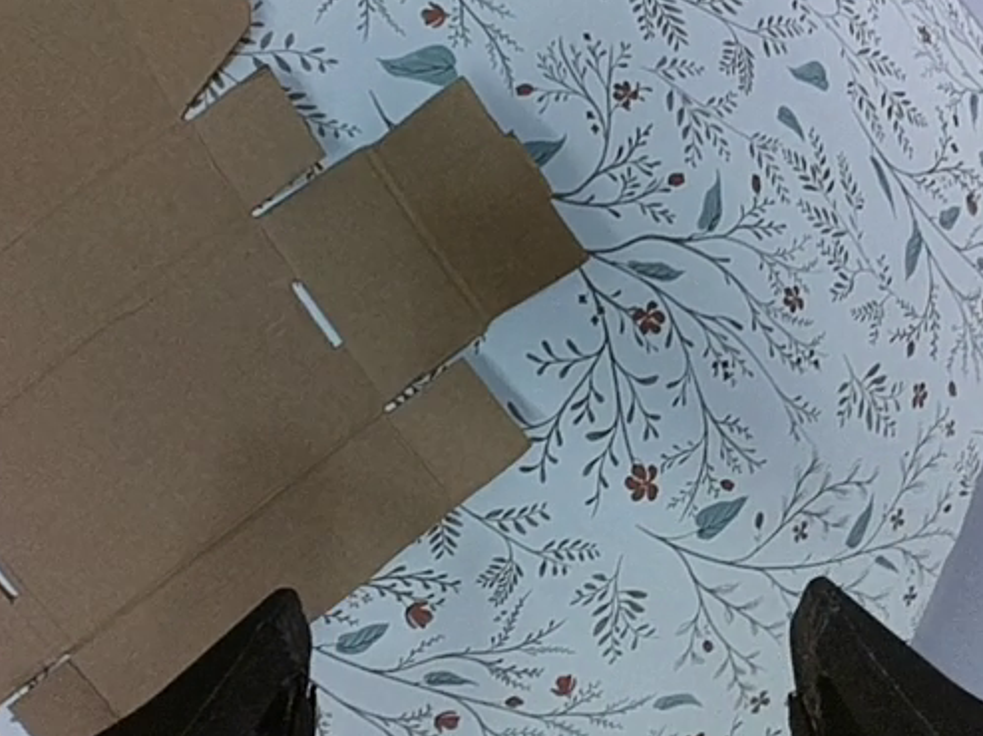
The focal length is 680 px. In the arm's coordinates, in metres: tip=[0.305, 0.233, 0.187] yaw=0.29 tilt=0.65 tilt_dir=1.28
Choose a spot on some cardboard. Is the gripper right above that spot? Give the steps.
Cardboard: pixel (144, 444)
Going straight down, the gripper lands at: (375, 456)
Offset right in the image ≈ -0.091 m
Offset up in the image ≈ 0.006 m
Image right, in the arm's axes = (cos(yaw), sin(yaw)) = (cos(0.29), sin(0.29)) = (0.958, 0.286)
Image up, in the arm's axes = (-sin(yaw), cos(yaw)) = (-0.286, 0.958)
Move = offset right * image right + offset up * image up = -0.091 * (0.958, 0.286) + 0.006 * (-0.286, 0.958) = (-0.089, -0.020) m
Goal = tip + move = (0.305, 0.233) + (-0.089, -0.020) = (0.216, 0.213) m
Distance to move = sqrt((-0.089)^2 + (-0.020)^2) = 0.091 m
Lined up (within 0.02 m)? 0.091 >= 0.02, so no
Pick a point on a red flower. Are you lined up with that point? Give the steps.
Red flower: pixel (643, 488)
Going straight down, the gripper lands at: (375, 456)
Offset right in the image ≈ 0.121 m
Offset up in the image ≈ -0.025 m
Image right, in the arm's axes = (cos(yaw), sin(yaw)) = (cos(0.29), sin(0.29)) = (0.958, 0.286)
Image up, in the arm's axes = (-sin(yaw), cos(yaw)) = (-0.286, 0.958)
Move = offset right * image right + offset up * image up = 0.121 * (0.958, 0.286) + (-0.025) * (-0.286, 0.958) = (0.123, 0.011) m
Goal = tip + move = (0.305, 0.233) + (0.123, 0.011) = (0.428, 0.244) m
Distance to move = sqrt(0.123^2 + 0.011^2) = 0.123 m
Lined up (within 0.02 m)? 0.123 >= 0.02, so no
